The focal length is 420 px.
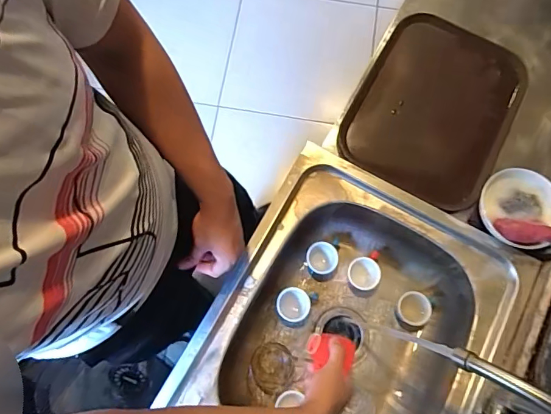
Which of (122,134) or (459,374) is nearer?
(122,134)

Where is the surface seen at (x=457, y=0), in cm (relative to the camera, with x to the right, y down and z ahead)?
(39.9, -45.3, 90.2)

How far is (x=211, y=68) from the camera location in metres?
2.00

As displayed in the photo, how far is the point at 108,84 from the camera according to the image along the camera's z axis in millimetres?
458

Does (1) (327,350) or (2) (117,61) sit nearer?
(2) (117,61)

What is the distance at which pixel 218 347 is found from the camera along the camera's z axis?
744 millimetres

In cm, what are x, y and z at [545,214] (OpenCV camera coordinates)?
(49.7, 1.3, 77.0)

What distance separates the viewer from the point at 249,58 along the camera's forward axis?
6.404ft

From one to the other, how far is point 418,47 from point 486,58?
0.469 feet

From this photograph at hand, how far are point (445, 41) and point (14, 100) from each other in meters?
0.88

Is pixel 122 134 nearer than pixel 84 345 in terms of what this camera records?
Yes

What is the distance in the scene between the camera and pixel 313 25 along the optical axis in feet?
6.01

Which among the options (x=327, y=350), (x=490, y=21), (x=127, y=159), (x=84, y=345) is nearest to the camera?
(x=127, y=159)

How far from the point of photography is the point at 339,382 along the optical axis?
60.2 cm

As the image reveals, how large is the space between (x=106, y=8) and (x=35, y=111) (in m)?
0.15

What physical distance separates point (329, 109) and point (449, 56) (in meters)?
1.06

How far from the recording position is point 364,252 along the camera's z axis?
892 mm

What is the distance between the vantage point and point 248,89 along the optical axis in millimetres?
1964

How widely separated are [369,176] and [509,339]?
0.37m

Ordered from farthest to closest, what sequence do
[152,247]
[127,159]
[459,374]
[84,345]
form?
[459,374] → [84,345] → [152,247] → [127,159]

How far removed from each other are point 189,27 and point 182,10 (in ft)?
0.25

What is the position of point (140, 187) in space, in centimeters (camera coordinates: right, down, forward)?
(-13.0, -1.9, 41.1)

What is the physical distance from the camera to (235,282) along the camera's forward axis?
77.5 centimetres
